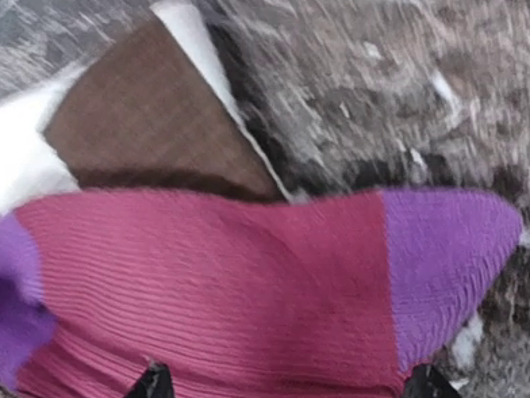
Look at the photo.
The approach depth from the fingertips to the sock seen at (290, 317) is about 3.3 cm.
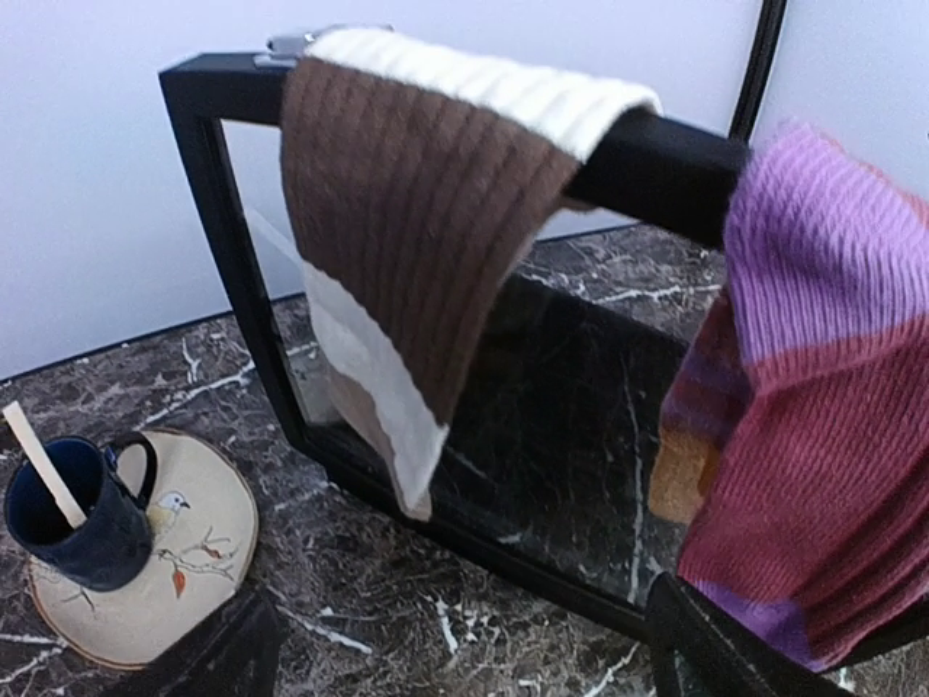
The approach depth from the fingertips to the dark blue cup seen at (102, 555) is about 11.2 cm.
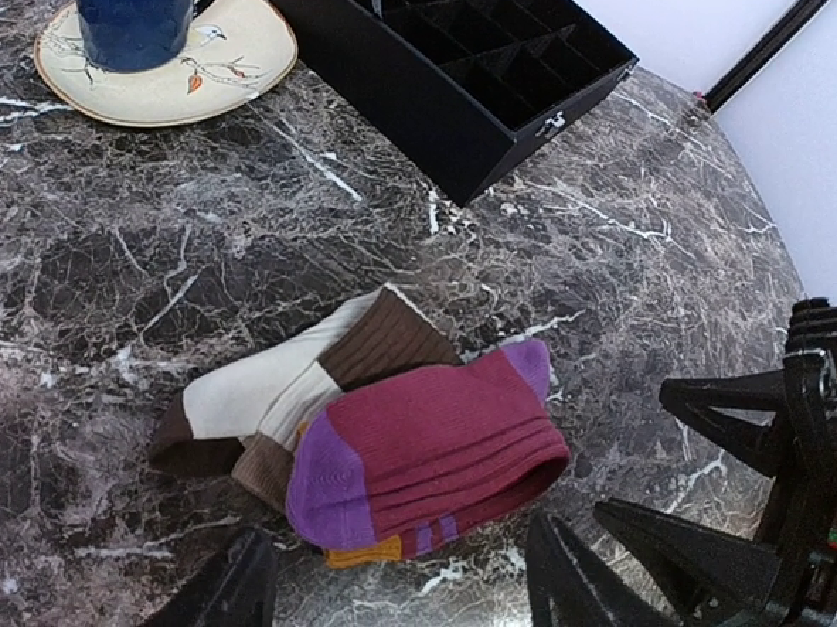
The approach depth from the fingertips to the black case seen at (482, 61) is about 35.8 cm.
